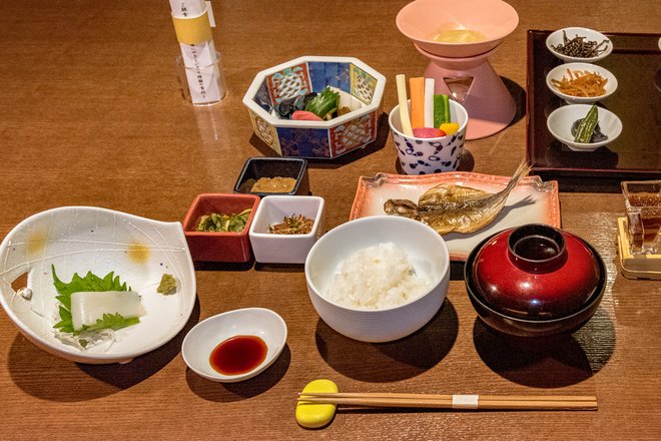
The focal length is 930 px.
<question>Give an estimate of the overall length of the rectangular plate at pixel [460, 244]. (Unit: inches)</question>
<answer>8 in</answer>
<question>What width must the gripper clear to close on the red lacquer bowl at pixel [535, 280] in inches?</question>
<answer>4 in</answer>
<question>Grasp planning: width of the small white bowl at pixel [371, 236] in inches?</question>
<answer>5 in</answer>
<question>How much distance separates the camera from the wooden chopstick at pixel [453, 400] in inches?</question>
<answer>29 in</answer>
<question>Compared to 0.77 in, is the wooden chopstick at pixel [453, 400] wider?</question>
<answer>Nope</answer>
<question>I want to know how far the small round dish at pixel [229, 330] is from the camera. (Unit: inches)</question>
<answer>31 in</answer>
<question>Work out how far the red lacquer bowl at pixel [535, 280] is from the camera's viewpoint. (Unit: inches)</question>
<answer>28 in</answer>
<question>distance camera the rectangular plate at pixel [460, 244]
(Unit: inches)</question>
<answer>33 in</answer>
